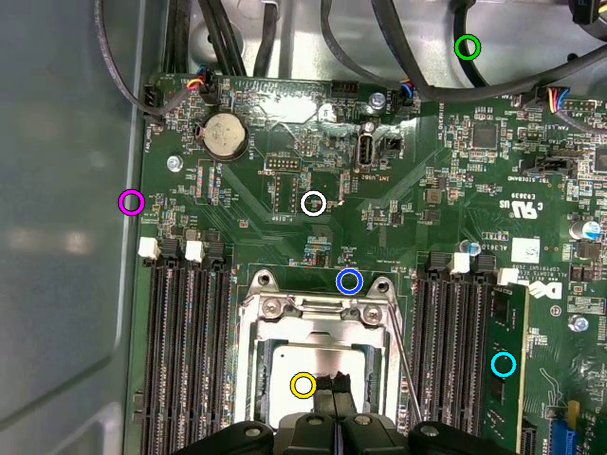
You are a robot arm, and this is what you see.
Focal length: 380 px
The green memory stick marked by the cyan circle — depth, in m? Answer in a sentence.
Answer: The picture puts the green memory stick marked by the cyan circle at a depth of 0.156 m.
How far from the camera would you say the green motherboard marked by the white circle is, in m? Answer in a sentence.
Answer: The green motherboard marked by the white circle appears at a camera distance of 0.178 m.
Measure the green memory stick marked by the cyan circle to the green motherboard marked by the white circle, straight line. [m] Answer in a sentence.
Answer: A straight line from the green memory stick marked by the cyan circle to the green motherboard marked by the white circle would be 0.107 m long.
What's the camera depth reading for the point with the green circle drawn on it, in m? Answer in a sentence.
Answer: The estimated depth of the point with the green circle drawn on it from the camera is 0.179 m.
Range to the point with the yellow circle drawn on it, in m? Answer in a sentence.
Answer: From the viewpoint of this photo, the point with the yellow circle drawn on it is 0.168 m away.
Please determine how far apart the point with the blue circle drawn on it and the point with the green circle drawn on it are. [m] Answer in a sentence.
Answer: The point with the blue circle drawn on it and the point with the green circle drawn on it are 0.125 m apart.
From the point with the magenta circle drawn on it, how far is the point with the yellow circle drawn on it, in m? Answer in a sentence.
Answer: The estimated distance from the point with the yellow circle drawn on it to the point with the magenta circle drawn on it is 0.116 m.
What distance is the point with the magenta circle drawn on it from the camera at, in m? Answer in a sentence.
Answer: From the lens, the point with the magenta circle drawn on it is about 0.175 m away.
